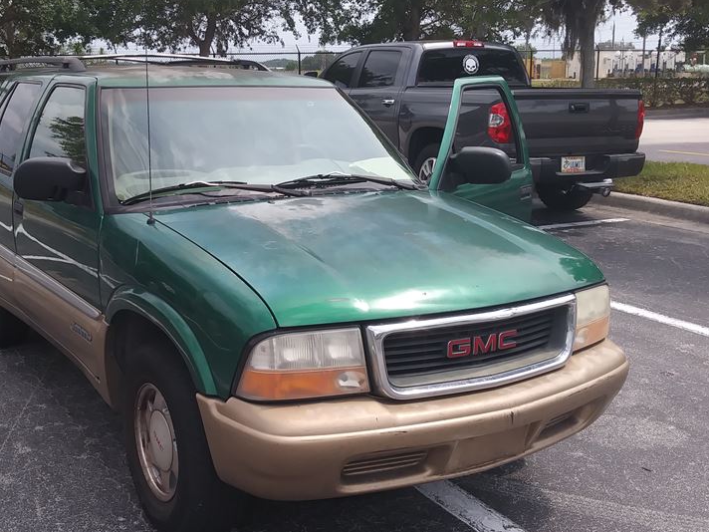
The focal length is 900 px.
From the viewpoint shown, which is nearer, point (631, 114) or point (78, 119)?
point (78, 119)

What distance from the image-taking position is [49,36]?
82.7ft

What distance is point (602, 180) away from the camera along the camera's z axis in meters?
9.94

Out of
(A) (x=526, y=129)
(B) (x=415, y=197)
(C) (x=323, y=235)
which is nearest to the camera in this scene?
(C) (x=323, y=235)

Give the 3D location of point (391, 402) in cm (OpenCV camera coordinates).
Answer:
(12, 45, 293)

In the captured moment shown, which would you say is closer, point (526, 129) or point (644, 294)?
point (644, 294)

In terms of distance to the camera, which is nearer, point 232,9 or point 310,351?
point 310,351

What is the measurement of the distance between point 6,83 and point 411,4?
33778mm

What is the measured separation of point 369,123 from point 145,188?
1465 millimetres

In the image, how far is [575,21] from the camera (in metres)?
21.2

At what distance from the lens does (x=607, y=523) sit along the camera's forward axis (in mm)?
3615

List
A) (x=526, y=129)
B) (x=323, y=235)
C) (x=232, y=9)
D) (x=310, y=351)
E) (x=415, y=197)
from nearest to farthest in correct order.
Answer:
(x=310, y=351), (x=323, y=235), (x=415, y=197), (x=526, y=129), (x=232, y=9)

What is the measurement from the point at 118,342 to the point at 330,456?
123cm

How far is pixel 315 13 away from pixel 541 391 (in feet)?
108

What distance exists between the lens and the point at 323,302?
2.94 m

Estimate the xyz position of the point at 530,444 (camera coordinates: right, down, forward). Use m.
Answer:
(0.62, 0.64, 3.23)

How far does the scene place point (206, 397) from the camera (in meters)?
2.96

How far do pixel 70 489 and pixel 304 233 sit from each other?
1.54 m

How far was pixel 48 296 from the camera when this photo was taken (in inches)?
169

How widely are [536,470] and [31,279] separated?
8.64 ft

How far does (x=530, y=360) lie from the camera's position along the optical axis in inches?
130

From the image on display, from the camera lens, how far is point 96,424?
450 centimetres

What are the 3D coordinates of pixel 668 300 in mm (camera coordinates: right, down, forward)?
(2382, 264, 7013)
